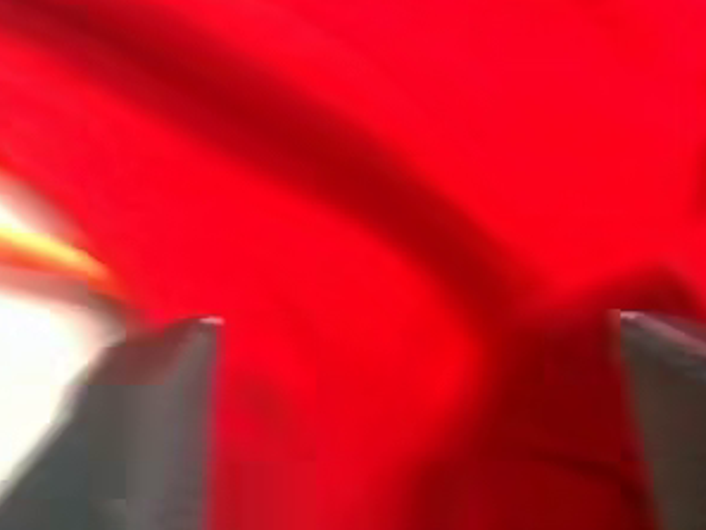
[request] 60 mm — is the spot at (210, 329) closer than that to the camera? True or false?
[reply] False
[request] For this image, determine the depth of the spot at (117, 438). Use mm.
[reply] 70 mm
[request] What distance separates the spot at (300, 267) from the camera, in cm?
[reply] 18.5 cm
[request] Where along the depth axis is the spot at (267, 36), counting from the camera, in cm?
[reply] 20.5 cm
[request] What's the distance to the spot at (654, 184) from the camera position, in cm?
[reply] 21.6 cm
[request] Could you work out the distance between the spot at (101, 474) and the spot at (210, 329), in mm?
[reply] 33 mm
